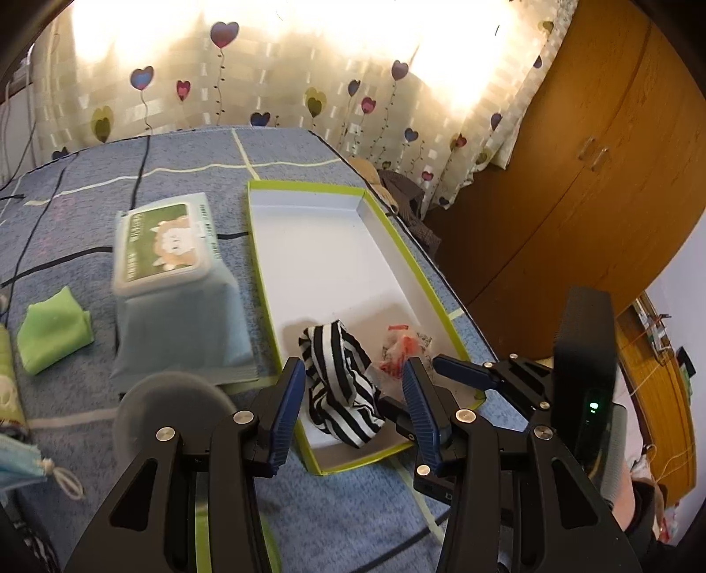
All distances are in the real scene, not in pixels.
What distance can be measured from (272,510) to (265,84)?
65.2 cm

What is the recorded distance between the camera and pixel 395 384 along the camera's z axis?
204mm

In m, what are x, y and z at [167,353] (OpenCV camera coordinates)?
(-0.101, 0.032, 0.123)

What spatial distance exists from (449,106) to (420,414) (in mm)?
855

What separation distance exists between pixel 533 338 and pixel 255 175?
0.97 meters

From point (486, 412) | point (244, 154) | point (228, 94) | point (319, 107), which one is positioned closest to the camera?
point (486, 412)

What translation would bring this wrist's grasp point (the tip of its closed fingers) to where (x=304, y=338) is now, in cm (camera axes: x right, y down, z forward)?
(-2.9, -0.7, 4.0)

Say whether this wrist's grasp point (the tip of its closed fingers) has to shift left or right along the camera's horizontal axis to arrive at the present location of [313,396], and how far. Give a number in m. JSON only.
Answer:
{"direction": "left", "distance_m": 0.023}

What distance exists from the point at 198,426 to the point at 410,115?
34.57 inches

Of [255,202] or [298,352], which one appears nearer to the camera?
[298,352]

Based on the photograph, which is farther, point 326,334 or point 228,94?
point 228,94

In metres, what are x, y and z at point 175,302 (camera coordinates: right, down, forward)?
(-0.094, 0.003, 0.124)

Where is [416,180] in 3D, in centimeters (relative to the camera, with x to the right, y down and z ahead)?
(22.8, -40.2, 86.5)

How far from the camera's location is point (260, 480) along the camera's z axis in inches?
5.36

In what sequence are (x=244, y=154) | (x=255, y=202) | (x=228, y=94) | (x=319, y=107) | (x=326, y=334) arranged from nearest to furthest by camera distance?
(x=326, y=334) < (x=255, y=202) < (x=244, y=154) < (x=228, y=94) < (x=319, y=107)

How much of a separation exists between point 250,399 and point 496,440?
155mm

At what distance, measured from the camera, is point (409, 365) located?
0.358 ft

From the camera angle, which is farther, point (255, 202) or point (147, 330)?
point (255, 202)

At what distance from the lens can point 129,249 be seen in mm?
126

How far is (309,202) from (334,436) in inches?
10.34

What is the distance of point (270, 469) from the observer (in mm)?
64

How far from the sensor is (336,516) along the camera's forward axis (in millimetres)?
135

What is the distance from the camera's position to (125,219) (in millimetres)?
145

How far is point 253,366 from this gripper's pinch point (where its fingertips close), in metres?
0.06

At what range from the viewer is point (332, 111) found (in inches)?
20.88

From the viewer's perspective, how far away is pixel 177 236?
14.6cm

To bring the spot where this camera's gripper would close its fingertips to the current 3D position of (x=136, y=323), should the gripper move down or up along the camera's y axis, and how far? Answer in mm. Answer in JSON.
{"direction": "up", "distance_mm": 20}
